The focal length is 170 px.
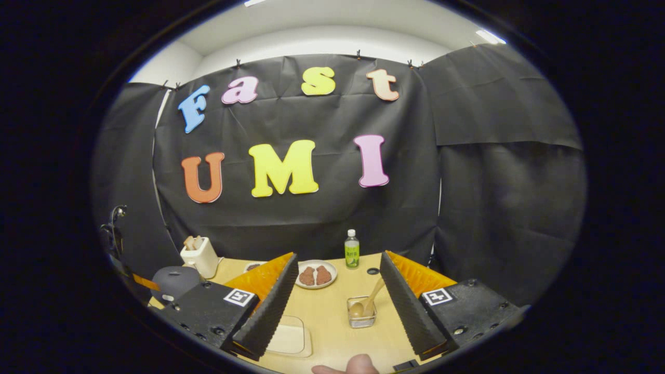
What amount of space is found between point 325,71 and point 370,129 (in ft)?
1.719

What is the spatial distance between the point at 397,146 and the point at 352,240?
24.54 inches

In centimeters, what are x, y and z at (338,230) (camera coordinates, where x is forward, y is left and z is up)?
(86.1, -3.0, -24.8)

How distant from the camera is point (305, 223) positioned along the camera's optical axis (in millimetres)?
835

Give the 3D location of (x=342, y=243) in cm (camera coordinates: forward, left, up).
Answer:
(87.0, -5.3, -33.7)

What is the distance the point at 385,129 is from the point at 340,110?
28.0cm

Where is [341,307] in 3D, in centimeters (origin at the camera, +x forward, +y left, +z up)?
(42.6, -2.8, -45.3)

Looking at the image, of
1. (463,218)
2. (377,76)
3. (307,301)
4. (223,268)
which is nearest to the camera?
(307,301)

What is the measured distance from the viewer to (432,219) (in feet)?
3.018

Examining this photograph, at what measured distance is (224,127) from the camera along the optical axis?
71.9 cm

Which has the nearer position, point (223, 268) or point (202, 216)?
point (223, 268)

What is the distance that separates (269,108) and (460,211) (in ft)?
4.119

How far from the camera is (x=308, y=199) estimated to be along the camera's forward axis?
0.841 m

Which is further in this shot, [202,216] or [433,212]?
[433,212]

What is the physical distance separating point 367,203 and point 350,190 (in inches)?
4.70

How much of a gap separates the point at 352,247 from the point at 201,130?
105.4cm

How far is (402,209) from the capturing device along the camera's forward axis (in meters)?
0.893

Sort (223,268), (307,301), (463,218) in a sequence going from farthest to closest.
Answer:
1. (463,218)
2. (223,268)
3. (307,301)

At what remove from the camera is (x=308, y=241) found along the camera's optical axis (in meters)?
0.847

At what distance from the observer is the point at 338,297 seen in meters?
0.481

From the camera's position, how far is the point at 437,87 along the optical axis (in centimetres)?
72.5

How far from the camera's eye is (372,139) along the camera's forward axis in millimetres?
839

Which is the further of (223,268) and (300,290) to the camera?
(223,268)
